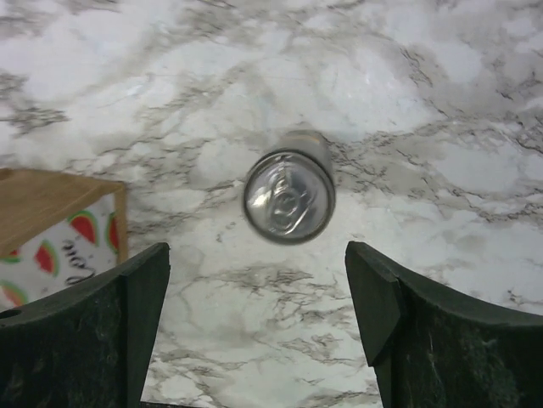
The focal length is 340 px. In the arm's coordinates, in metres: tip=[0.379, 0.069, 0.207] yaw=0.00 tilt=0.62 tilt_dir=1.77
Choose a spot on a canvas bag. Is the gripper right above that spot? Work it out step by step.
Canvas bag: at (63, 221)
Where the gripper would land: (271, 215)
Error right in the image ~ -0.194 m
Error up in the image ~ -0.034 m
Image right, in the arm's axes = (cos(yaw), sin(yaw)) = (cos(0.00), sin(0.00)) = (1.000, 0.000)
Image up, in the arm's axes = (-sin(yaw), cos(yaw)) = (0.000, 1.000)
Move = error right * image right + error up * image up = -0.194 * (1.000, 0.000) + (-0.034) * (0.000, 1.000) = (-0.194, -0.034) m
Target = tip + move = (0.379, 0.069) + (-0.194, -0.034) = (0.185, 0.035) m
Distance to move = sqrt((-0.194)**2 + (-0.034)**2) = 0.197 m
Lined up (within 0.02 m)? 0.197 >= 0.02, so no
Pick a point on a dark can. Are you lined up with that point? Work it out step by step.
Dark can: at (289, 190)
Where the gripper would land: (271, 215)
Error right in the image ~ 0.011 m
Error up in the image ~ 0.015 m
Image right, in the arm's axes = (cos(yaw), sin(yaw)) = (cos(0.00), sin(0.00)) = (1.000, 0.000)
Image up, in the arm's axes = (-sin(yaw), cos(yaw)) = (0.000, 1.000)
Move = error right * image right + error up * image up = 0.011 * (1.000, 0.000) + 0.015 * (0.000, 1.000) = (0.011, 0.015) m
Target = tip + move = (0.379, 0.069) + (0.011, 0.015) = (0.390, 0.084) m
Distance to move = sqrt(0.011**2 + 0.015**2) = 0.019 m
Lined up (within 0.02 m)? 0.019 < 0.02, so yes
